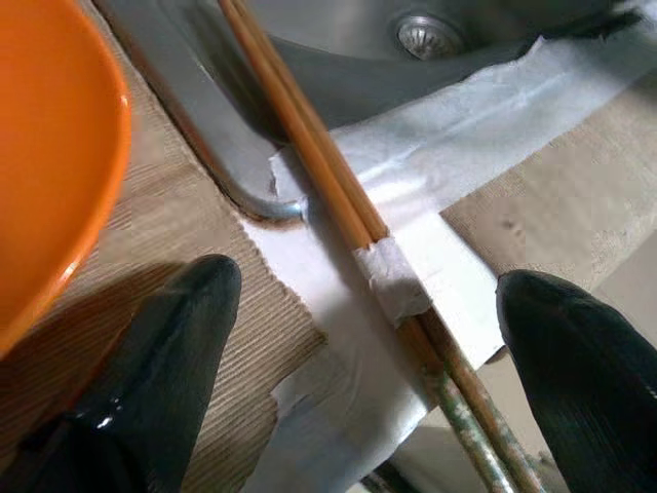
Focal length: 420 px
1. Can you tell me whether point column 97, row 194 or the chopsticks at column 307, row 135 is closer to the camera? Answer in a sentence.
It looks like point column 97, row 194 is nearer.
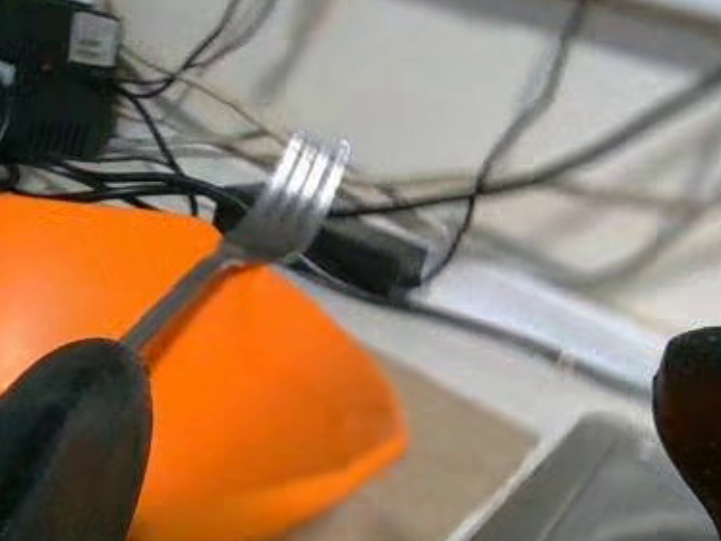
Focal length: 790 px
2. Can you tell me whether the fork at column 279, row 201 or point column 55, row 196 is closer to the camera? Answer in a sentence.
It looks like the fork at column 279, row 201 is nearer.
